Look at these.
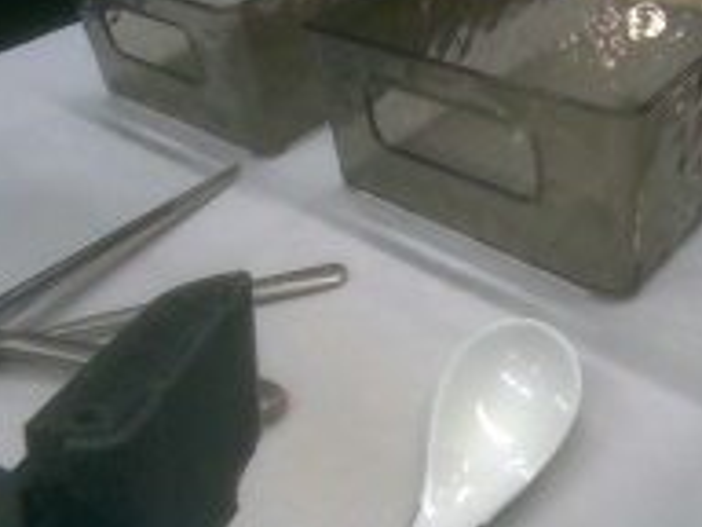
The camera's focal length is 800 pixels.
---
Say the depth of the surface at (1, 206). Maybe 40.0 cm.
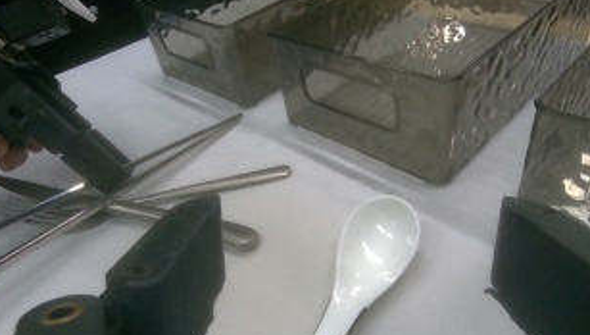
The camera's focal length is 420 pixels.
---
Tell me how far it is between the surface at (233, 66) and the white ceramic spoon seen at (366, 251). Roughly 20.7 cm in a straight line.
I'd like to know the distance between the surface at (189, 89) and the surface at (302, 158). About 17.9 cm.
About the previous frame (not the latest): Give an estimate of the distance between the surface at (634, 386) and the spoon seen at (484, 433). Best guess: 5.1 cm.
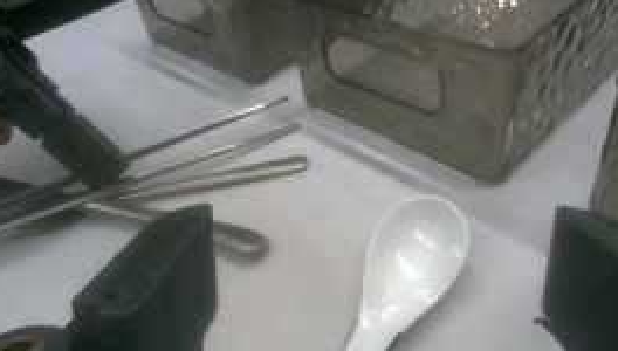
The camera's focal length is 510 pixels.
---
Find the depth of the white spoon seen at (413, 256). Maybe 23.3 cm.
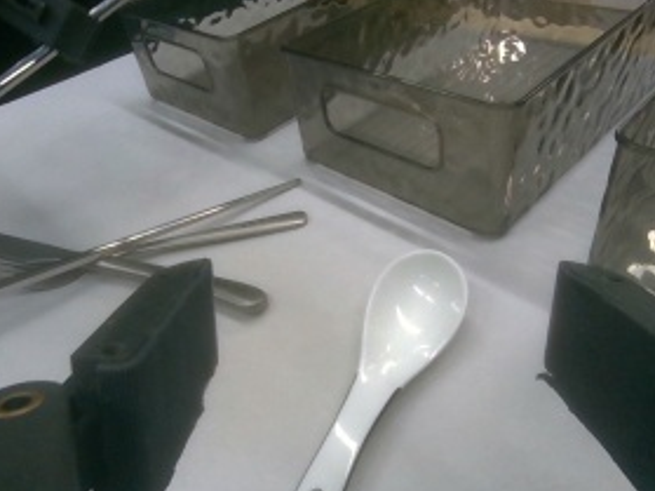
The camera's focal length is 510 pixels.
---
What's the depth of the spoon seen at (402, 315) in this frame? Roughly 23.6 cm.
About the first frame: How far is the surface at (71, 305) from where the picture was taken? Roughly 33.1 cm.
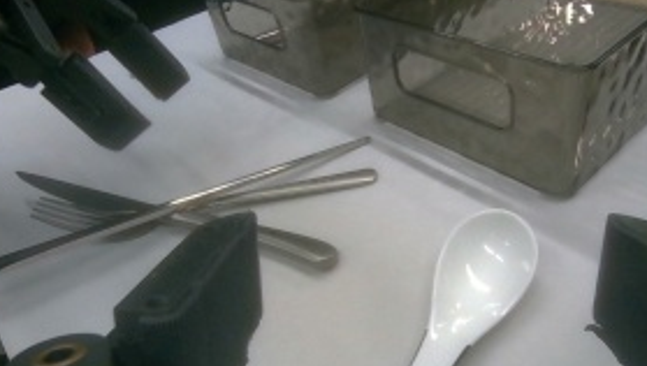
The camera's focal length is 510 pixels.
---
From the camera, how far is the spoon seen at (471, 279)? 22.7 cm, roughly.
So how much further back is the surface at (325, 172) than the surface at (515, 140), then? Something like 6.1 cm.
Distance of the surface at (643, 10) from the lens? The surface at (643, 10) sits about 39.9 cm away.
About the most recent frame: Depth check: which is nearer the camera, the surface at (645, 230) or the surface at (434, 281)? Closer: the surface at (645, 230)
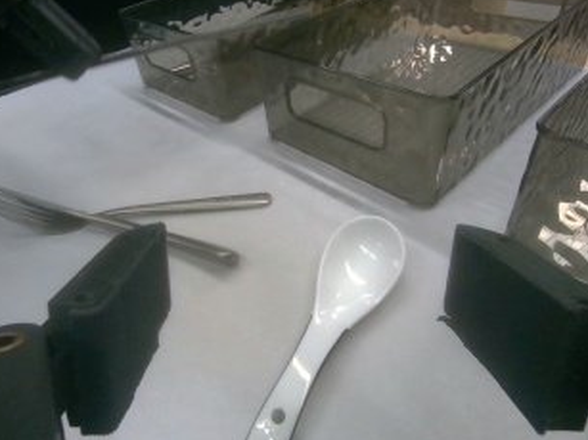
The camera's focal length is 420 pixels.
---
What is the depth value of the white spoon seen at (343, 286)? That's 23.0 cm.
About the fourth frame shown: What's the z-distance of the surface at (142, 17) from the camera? Its depth is about 38.6 cm.
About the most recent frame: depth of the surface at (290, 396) Close to 17.4 cm.
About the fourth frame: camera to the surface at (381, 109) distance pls That's 26.9 cm.
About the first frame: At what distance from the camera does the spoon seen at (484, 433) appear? It's about 24.1 cm away.
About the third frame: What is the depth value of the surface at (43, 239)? The camera is 28.5 cm from the surface at (43, 239).
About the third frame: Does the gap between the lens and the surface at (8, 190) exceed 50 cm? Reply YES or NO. NO
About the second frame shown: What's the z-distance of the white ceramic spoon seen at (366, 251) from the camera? It's roughly 23.6 cm from the lens.
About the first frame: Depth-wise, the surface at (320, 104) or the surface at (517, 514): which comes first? It looks like the surface at (517, 514) is nearer.
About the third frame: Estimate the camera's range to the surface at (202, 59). The depth is 41.1 cm.
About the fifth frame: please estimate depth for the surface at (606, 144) I'd estimate 25.3 cm.
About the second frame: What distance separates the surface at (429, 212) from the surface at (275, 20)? Estimated: 21.9 cm.
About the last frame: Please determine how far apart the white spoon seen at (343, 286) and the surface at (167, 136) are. ~22.3 cm
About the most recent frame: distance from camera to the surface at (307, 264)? The camera is 24.3 cm from the surface at (307, 264).
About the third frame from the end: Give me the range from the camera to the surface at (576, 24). Somewhere near 42.2 cm.
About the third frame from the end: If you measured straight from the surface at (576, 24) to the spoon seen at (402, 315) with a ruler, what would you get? Best guess: 33.3 cm.
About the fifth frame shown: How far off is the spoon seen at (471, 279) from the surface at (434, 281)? Approximately 2.2 cm.
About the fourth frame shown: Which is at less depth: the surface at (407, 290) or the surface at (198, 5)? The surface at (407, 290) is the nearer one.
